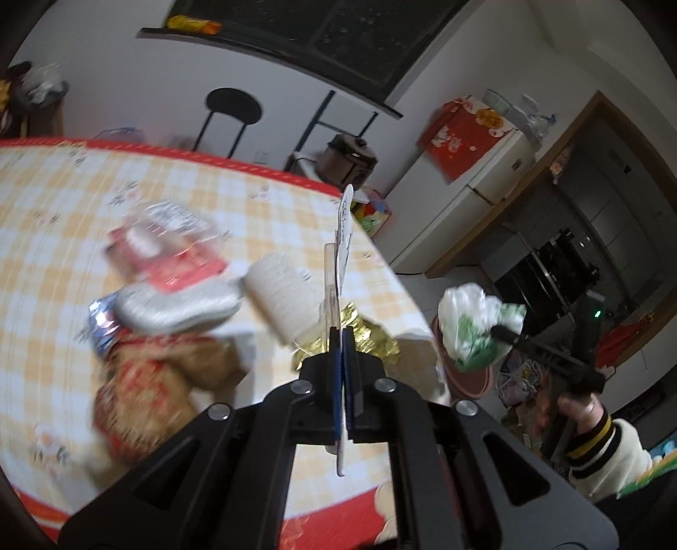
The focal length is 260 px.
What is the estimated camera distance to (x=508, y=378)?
176.0cm

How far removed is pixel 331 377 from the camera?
0.08m

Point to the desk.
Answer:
(51, 220)

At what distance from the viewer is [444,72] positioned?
48.04 inches

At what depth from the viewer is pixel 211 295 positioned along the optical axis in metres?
0.28

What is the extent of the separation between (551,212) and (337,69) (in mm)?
3281

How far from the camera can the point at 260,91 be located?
3.337ft

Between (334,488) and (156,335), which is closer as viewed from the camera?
(156,335)

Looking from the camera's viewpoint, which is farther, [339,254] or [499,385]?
[499,385]

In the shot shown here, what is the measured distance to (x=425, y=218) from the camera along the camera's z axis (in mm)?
1642

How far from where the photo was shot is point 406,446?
50 millimetres

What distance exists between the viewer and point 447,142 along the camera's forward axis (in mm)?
1456

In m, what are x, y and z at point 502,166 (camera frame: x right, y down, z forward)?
(0.987, -0.634, 1.260)

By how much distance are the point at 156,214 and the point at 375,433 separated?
32.6 cm

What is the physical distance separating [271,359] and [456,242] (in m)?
1.98

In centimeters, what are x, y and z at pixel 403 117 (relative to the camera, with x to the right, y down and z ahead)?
(43.0, -102.3, 148.1)

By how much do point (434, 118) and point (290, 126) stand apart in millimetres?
1034

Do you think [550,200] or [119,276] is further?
[550,200]
